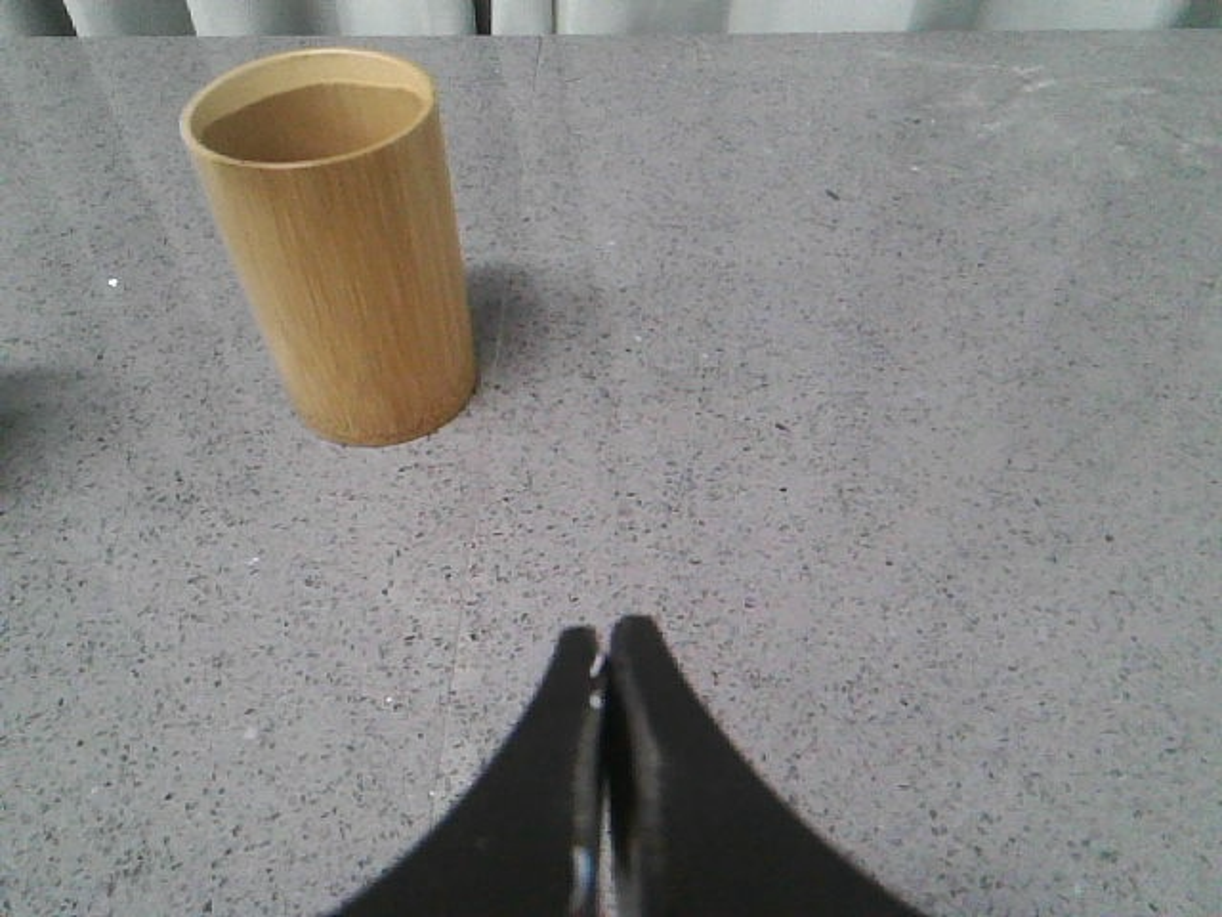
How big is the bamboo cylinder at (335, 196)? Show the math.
Actual size ≈ 14.7 cm
Opposite edges: (288, 54), (416, 436)
Size in pixels = √((416 - 288)² + (436 - 54)²) = 403 px
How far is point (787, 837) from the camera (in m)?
0.070
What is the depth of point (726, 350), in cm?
42.1
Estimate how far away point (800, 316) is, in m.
0.436
